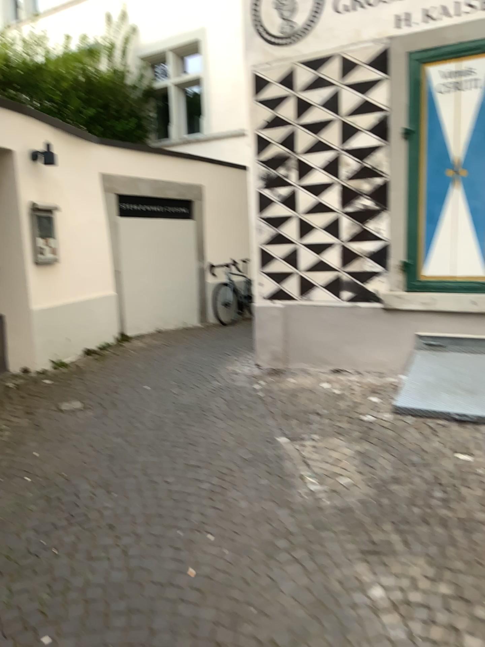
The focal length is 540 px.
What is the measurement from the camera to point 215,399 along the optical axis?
457cm

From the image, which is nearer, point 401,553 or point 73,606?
point 73,606

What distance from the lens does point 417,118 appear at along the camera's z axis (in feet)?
14.3

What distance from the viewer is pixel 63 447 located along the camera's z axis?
141 inches

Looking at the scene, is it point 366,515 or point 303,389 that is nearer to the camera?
point 366,515

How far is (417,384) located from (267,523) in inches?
76.2

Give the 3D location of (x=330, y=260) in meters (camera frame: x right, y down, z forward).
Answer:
(0.80, -0.56, 4.92)

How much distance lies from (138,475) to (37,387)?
2096mm

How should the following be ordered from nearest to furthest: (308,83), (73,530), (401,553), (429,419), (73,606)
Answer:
(73,606), (401,553), (73,530), (429,419), (308,83)

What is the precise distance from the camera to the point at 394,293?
4.66 meters

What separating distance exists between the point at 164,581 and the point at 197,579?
0.14 m

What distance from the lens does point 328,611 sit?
212 cm

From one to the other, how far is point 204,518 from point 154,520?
0.84ft

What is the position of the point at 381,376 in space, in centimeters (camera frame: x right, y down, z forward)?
(121, 48, 472)

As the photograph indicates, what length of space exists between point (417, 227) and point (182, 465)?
2.72m

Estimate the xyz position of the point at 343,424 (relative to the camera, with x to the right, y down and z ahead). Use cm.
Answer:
(73, 75, 392)

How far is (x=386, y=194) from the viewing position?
456cm

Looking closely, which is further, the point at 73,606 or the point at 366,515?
the point at 366,515

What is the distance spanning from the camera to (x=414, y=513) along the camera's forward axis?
2.75m

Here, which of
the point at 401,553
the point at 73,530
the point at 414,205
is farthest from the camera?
the point at 414,205

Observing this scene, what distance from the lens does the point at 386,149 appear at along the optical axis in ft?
14.8

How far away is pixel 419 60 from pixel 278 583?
3.98 meters

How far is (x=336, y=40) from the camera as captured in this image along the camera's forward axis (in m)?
4.68
